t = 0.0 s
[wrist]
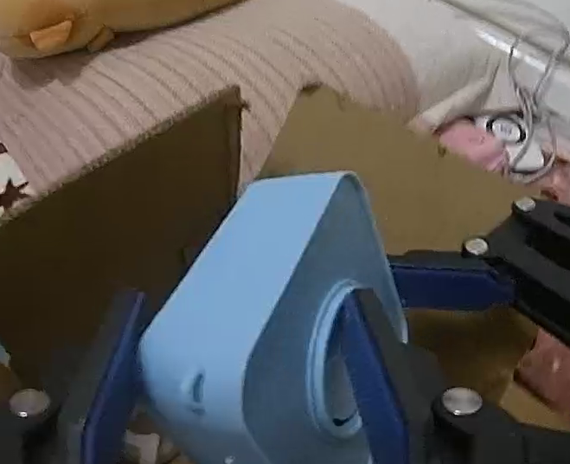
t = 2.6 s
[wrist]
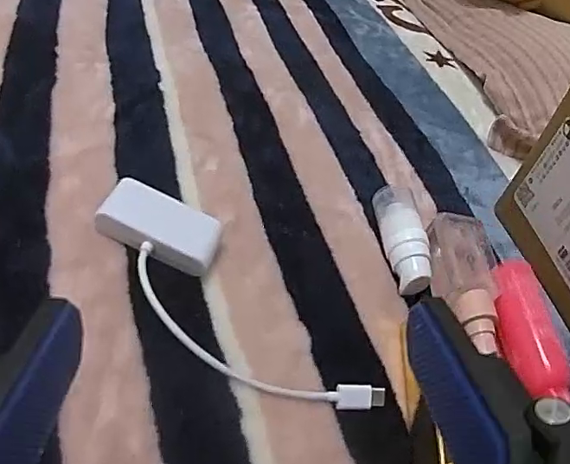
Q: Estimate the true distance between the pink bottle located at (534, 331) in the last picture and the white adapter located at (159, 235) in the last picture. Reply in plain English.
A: Around 19.8 cm.
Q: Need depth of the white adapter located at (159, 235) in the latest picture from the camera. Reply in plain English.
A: It's about 22.1 cm away.
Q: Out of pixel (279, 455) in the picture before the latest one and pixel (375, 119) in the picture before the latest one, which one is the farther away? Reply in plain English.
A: I think pixel (375, 119) in the picture before the latest one.
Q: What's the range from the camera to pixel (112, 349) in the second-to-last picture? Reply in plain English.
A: About 9.1 cm from the camera.
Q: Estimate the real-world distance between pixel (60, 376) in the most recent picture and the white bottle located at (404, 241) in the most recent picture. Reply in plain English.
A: approx 20.6 cm
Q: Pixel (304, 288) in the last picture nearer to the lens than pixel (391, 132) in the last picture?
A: Yes
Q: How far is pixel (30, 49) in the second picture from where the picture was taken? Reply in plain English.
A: It's 28.8 cm away.
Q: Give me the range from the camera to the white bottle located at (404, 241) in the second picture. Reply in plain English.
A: Maybe 27.5 cm.
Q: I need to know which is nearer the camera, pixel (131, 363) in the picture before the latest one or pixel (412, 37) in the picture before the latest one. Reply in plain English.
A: Pixel (131, 363) in the picture before the latest one, by the look of it.
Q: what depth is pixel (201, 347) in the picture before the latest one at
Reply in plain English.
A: About 9.8 cm from the camera.
